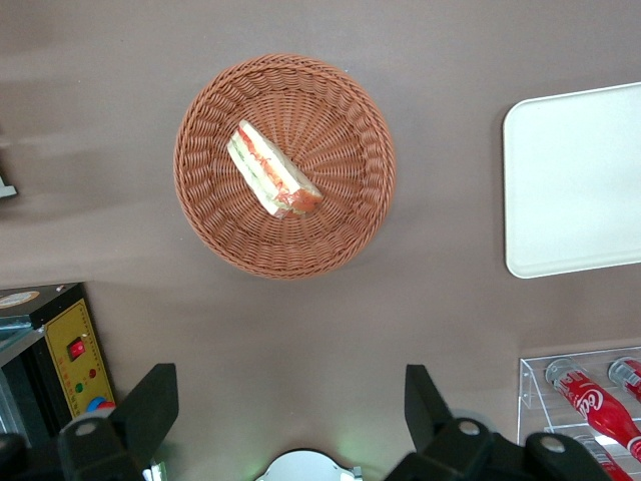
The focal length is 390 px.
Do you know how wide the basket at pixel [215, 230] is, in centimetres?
Around 28.9 cm, I'd say.
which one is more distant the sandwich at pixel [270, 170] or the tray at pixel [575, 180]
the tray
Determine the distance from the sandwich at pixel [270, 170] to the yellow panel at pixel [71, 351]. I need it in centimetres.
Approximately 40.1 cm.
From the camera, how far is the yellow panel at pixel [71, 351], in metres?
I'd say 0.561 m.
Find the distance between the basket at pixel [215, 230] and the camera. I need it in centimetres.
Looks like 54.8 cm.
